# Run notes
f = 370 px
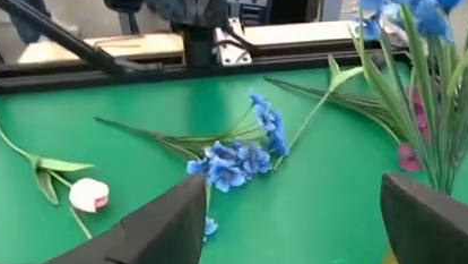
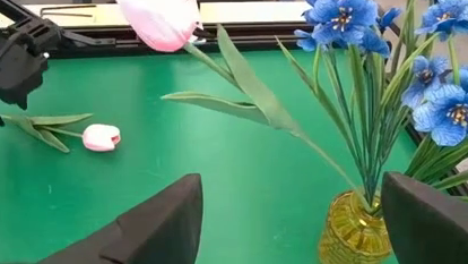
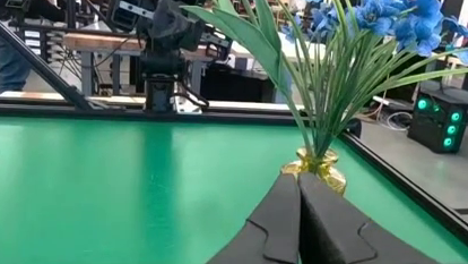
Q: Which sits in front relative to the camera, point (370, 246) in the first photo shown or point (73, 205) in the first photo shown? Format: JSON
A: {"estimate": "point (370, 246) in the first photo shown"}
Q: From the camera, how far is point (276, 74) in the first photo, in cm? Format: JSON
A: {"estimate_cm": 62.4}
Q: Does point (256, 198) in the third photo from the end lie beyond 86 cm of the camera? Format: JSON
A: {"estimate": false}
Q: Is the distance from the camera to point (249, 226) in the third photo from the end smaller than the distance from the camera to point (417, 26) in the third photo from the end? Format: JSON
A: {"estimate": false}
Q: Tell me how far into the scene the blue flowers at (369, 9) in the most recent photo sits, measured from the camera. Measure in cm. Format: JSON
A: {"estimate_cm": 30.2}
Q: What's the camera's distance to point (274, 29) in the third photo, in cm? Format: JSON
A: {"estimate_cm": 30.7}
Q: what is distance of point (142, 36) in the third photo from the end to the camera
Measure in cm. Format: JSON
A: {"estimate_cm": 76.5}
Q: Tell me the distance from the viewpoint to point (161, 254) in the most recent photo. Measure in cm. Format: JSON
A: {"estimate_cm": 36.5}
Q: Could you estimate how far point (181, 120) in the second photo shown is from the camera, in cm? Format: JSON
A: {"estimate_cm": 52.7}
